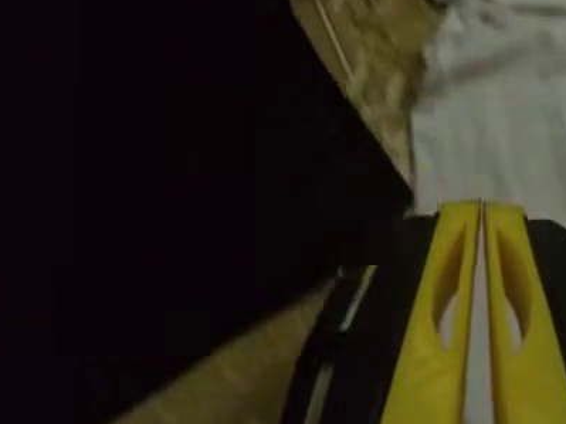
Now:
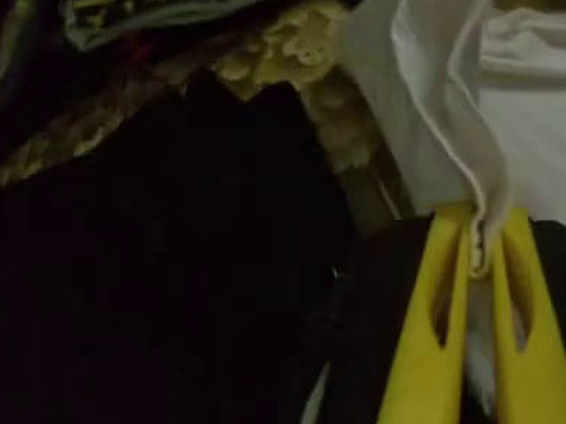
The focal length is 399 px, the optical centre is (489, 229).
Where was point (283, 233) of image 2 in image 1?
[233, 10]
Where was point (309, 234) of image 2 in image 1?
[254, 12]
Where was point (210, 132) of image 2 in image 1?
out of view
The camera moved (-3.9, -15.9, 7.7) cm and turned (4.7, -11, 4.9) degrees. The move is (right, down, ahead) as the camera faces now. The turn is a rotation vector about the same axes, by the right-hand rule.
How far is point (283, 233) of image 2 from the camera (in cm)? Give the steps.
Match in image 1: (233, 10)
Lens distortion: too large to triangulate
Depth ≈ 26.8 cm
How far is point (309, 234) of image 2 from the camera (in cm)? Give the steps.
Match in image 1: (254, 12)
Lens distortion: too large to triangulate
Depth ≈ 27.1 cm
